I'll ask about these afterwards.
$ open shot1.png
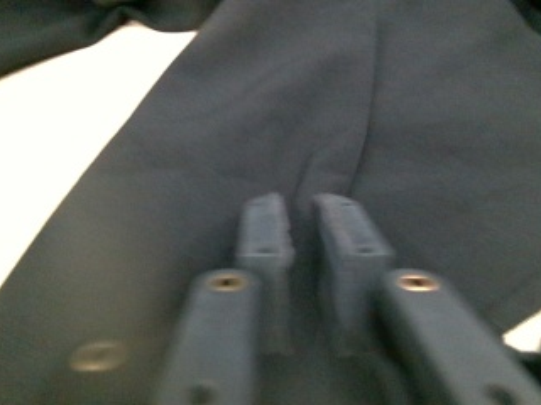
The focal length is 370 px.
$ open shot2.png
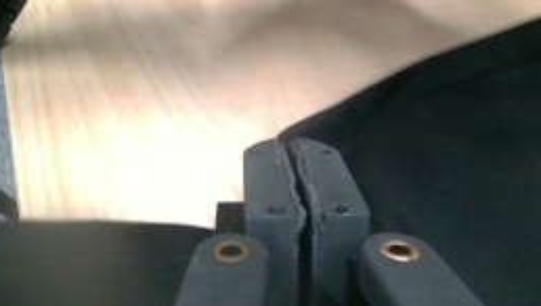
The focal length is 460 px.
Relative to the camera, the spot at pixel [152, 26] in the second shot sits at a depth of 169 mm.
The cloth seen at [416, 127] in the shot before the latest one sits 121 mm from the camera.
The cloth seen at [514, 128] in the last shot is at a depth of 146 mm.
